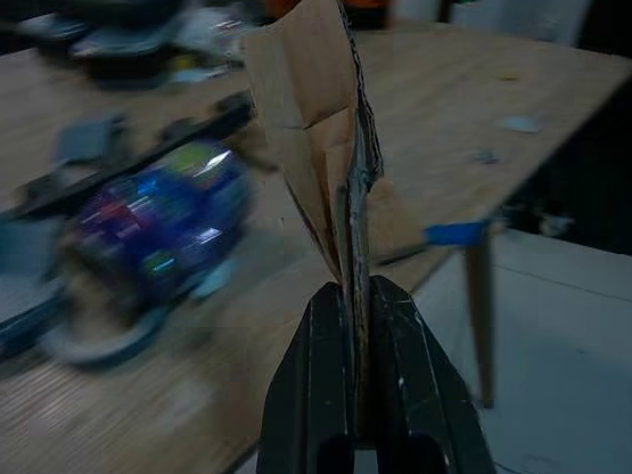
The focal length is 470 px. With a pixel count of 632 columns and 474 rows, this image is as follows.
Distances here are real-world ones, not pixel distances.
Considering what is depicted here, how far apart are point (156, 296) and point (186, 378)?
0.165ft

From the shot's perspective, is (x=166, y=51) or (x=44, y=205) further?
(x=166, y=51)

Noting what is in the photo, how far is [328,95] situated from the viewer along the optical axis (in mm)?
125

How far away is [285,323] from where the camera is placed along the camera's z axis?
26.8 centimetres

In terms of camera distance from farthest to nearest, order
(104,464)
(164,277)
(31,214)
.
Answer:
(31,214), (164,277), (104,464)

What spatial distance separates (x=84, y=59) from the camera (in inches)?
21.65

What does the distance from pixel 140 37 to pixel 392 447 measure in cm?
58.8

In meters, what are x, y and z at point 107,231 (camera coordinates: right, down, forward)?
(-0.113, -0.003, 0.256)

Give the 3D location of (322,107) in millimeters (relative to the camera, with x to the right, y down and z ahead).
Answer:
(2, -34, 125)

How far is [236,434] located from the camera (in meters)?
0.22

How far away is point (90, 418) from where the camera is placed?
232mm

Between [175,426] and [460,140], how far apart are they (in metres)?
0.34

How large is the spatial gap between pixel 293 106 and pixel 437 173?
279mm

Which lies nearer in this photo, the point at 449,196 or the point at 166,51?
the point at 449,196

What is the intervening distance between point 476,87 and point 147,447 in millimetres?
486

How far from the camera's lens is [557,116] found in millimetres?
463

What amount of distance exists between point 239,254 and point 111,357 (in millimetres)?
100

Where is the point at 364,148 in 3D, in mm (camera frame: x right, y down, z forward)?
(13, -22, 118)

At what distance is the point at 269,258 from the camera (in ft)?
1.02

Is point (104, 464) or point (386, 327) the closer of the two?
point (386, 327)

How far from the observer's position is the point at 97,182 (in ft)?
1.18

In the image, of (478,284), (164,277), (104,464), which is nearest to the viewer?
(104,464)

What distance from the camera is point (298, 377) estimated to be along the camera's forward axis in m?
0.08
